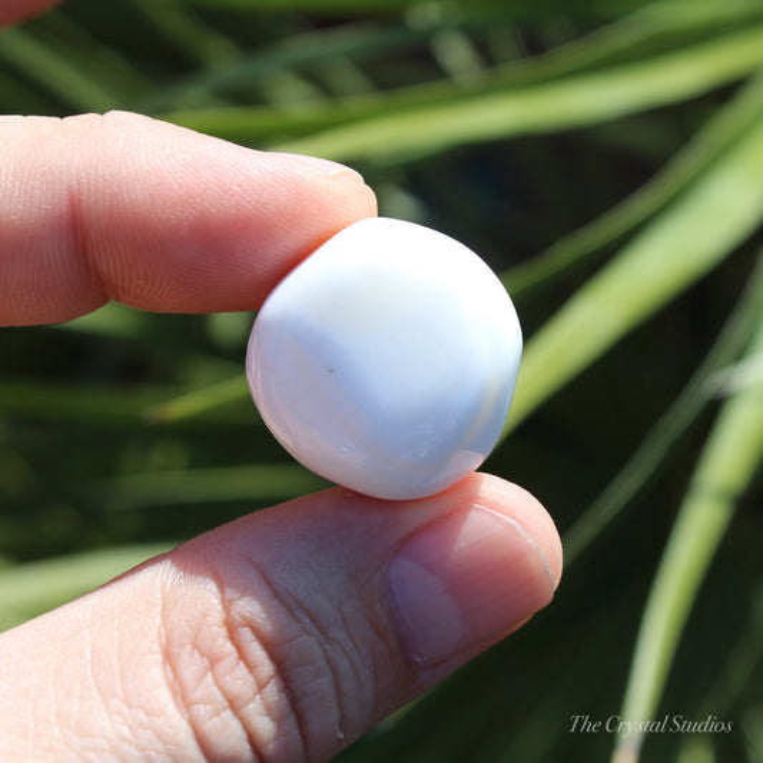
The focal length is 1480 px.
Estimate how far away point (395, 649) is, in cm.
13.9
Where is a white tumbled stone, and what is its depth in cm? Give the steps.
Location: (387, 361)
Edge pixels: (364, 493), (412, 224)
Size in the image = sqrt((412 - 364)^2 + (493 - 224)^2) = 273 px
True size: about 2.4 cm
Distance = focal length * true size / size in the image = 1480 * 2.4 / 273 = 13.0 cm
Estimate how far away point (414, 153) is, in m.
0.178
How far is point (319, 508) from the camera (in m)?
0.138
